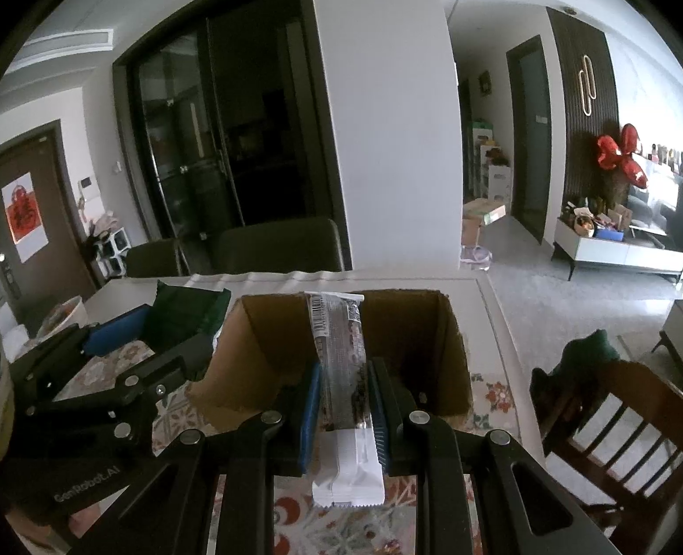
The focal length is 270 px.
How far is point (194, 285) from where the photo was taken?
2.309 feet

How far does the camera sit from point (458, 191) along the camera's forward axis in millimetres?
1197

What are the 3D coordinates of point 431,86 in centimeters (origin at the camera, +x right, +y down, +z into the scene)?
(40.1, -86.9, 95.5)

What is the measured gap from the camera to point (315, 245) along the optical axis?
679 mm

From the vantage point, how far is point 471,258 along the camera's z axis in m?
1.567

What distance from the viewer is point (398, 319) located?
29.0 centimetres

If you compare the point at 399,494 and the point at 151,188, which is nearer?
the point at 399,494

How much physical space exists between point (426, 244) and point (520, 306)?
0.817 metres

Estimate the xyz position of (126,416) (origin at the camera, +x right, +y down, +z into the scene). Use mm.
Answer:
(-74, 46, 61)

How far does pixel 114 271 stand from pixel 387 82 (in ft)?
7.857

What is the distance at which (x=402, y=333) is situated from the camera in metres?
0.299

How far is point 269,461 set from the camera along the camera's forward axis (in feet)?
0.197

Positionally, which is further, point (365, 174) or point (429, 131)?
point (365, 174)

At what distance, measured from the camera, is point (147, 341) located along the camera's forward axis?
136 millimetres

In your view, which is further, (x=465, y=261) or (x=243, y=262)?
(x=465, y=261)

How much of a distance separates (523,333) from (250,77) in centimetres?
218.0

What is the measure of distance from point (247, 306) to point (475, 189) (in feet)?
12.240

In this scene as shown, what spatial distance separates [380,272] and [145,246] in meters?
0.866

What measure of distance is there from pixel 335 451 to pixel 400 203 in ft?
4.270

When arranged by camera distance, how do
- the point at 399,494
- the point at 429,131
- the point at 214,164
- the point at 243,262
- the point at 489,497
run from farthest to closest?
the point at 214,164
the point at 429,131
the point at 243,262
the point at 399,494
the point at 489,497

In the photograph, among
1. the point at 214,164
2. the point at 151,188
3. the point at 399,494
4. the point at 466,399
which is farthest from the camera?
the point at 151,188

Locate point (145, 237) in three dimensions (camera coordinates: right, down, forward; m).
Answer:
(-1.537, -0.340, 1.715)

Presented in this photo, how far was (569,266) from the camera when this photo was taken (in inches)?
67.04
